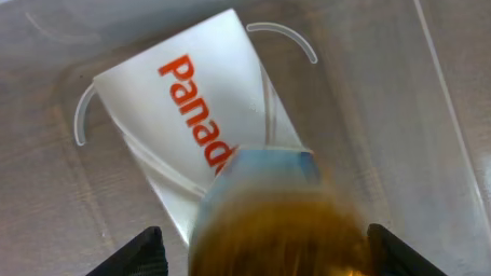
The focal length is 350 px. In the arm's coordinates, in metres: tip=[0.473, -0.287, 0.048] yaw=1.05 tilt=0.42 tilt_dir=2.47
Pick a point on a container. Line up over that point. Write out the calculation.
Container: pixel (450, 102)
Going straight down, the gripper lands at: (264, 244)
Gap right in the picture ≈ 0.083 m
Gap up in the picture ≈ 0.041 m
Picture right, in the arm's axes = (cos(yaw), sin(yaw)) = (cos(1.05), sin(1.05)) = (0.498, 0.867)
Picture up, in the arm's axes = (-sin(yaw), cos(yaw)) = (-0.867, 0.498)
Move = gap right × picture right + gap up × picture up = 0.083 × (0.498, 0.867) + 0.041 × (-0.867, 0.498) = (0.006, 0.092) m
New position = tip + move = (0.473, -0.287) + (0.006, 0.092) = (0.479, -0.195) m
Length of the move = √(0.006² + 0.092²) = 0.092 m
Lined up before the move (within 0.02 m)? 0.092 ≥ 0.02, so no
